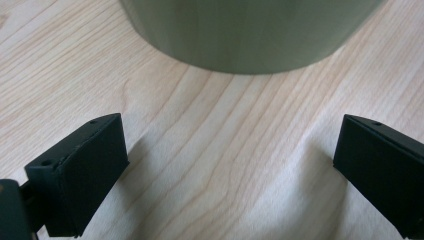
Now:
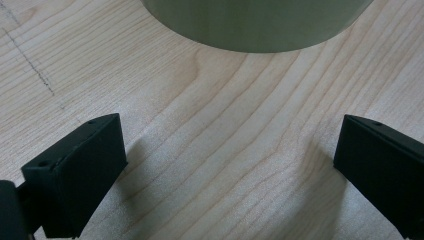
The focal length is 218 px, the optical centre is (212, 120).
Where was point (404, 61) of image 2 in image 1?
[342, 74]
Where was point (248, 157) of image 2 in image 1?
[176, 198]
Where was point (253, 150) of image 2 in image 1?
[182, 190]
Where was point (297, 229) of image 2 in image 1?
out of view
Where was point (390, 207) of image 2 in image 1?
on the gripper
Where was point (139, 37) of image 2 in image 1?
[65, 71]
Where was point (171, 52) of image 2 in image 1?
[98, 85]
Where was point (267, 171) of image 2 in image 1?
[196, 212]
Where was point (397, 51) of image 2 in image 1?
[335, 64]
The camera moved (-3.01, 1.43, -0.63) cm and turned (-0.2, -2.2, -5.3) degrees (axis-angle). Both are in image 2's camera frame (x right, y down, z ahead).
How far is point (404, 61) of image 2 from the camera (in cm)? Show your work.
In image 1: (342, 74)
Lens distortion: small
With the camera's turn undone = (342, 74) rotated by (0.2, 2.2, 5.3) degrees = (358, 85)
Shift in x = 358 − 404 = -46 px
Pixels from centre = 358 − 212 = 146 px
Depth = (focal length × move right − pixels from centre × move ahead) / shift = (218 × (-3.01) − 146 × (-0.63)) / (-46) = (-656.18 − (-91.98)) / (-46) = -564.2 / (-46) = 12.3 cm
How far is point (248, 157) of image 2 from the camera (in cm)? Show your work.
In image 1: (176, 198)
Lens distortion: small
With the camera's turn undone = (176, 198) rotated by (0.2, 2.2, 5.3) degrees = (178, 193)
Shift in x = 178 − 248 = -70 px
Pixels from centre = 178 − 212 = -34 px
Depth = (focal length × move right − pixels from centre × move ahead) / shift = (218 × (-3.01) − (-34) × (-0.63)) / (-70) = (-656.18 − 21.42) / (-70) = -677.6 / (-70) = 9.7 cm
